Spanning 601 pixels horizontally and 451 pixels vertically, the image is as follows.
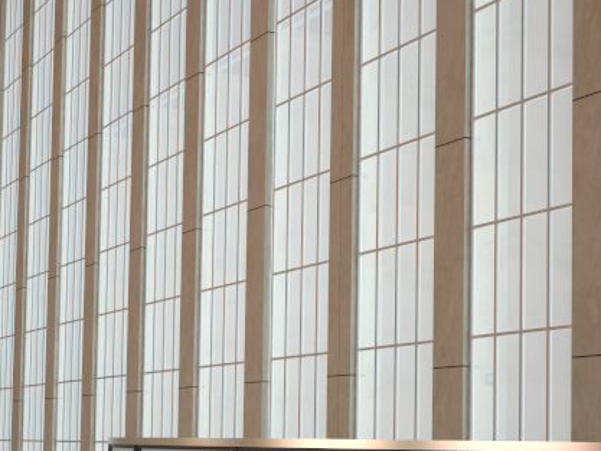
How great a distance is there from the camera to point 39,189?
129 ft

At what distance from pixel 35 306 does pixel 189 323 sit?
12066mm

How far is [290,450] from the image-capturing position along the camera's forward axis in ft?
37.5

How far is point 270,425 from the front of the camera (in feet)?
81.0

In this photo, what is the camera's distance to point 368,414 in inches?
852

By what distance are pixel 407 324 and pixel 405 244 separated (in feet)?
4.38

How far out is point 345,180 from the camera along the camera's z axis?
22.8 metres

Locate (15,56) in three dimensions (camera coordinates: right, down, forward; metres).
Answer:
(-9.34, -5.45, 42.88)

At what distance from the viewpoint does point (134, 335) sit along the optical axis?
102ft

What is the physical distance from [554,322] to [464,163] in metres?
3.21

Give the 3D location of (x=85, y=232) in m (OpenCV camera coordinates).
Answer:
(-5.83, 0.22, 34.92)

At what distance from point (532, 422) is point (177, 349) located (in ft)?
42.1

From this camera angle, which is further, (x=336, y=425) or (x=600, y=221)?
(x=336, y=425)

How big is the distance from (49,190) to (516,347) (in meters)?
23.0

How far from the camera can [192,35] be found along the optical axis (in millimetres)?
29536

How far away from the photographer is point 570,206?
17613 millimetres

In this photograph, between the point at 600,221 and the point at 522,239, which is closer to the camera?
the point at 600,221

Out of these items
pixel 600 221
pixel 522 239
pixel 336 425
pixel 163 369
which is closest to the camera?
pixel 600 221

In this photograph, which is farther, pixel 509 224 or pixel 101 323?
pixel 101 323

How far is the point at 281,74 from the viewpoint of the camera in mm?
25735

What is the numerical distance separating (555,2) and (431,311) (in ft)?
16.7

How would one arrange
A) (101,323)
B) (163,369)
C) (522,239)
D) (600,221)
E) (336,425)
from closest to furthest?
(600,221), (522,239), (336,425), (163,369), (101,323)

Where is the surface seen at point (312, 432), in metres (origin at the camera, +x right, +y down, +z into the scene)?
(0.21, 3.83, 23.28)
